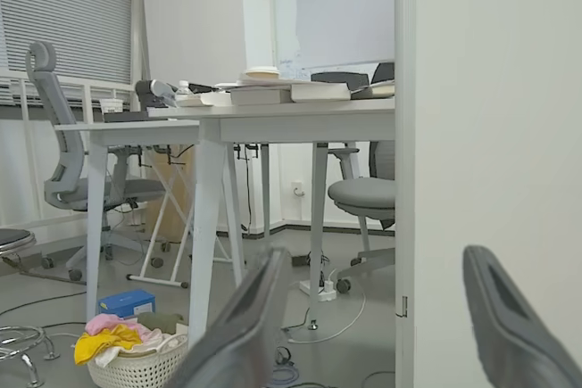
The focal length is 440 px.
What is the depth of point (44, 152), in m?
2.552
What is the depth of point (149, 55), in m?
2.844
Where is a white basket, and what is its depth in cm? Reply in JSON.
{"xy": [134, 375], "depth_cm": 116.7}
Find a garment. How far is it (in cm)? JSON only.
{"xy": [119, 335], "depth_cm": 126.1}
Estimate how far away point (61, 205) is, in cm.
227.6
